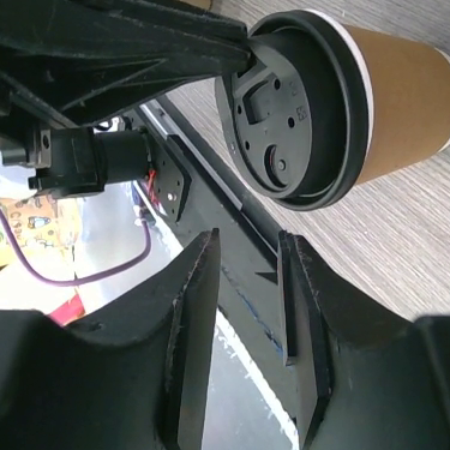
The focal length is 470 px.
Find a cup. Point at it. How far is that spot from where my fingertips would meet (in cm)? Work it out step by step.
Where the fingertips would meet: at (249, 241), depth ≈ 14.9 cm
Cup: at (337, 106), depth ≈ 18.2 cm
Forward = object depth - fingertip depth = 18.2 - 14.9 = 3.3 cm
Right of the fingertips ≈ 3.3 cm
Down from the fingertips ≈ -4.8 cm
Straight-line distance = √(forward² + right² + down²) = √(3.3² + 3.3² + (-4.8)²) = 6.7 cm
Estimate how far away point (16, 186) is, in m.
0.454
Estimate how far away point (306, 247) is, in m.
0.125
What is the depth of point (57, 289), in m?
1.187
